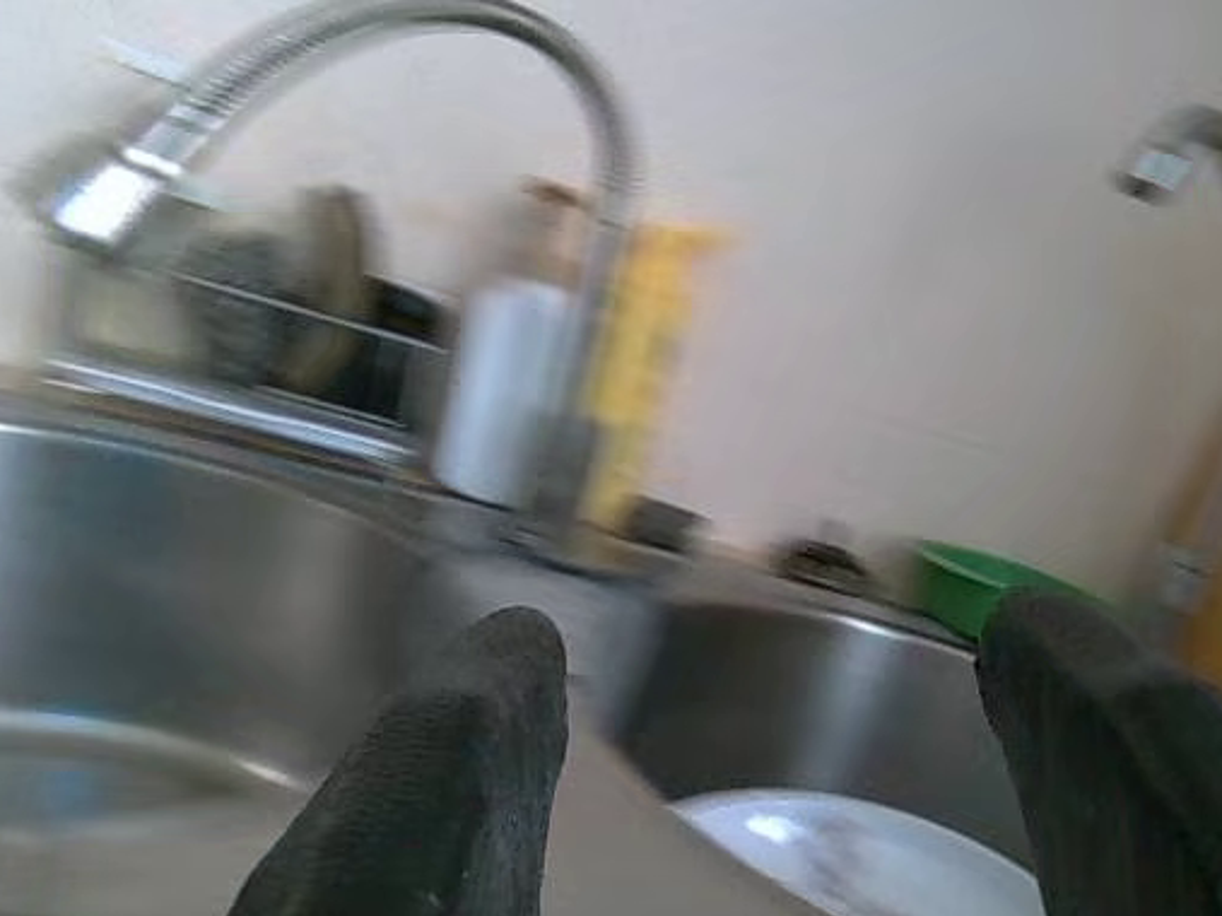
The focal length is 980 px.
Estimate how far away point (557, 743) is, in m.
0.096
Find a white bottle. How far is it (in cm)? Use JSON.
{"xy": [507, 379], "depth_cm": 59.0}
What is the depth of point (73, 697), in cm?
54.0
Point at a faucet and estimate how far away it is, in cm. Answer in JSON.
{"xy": [1199, 131], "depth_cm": 55.4}
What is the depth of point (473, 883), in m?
0.062
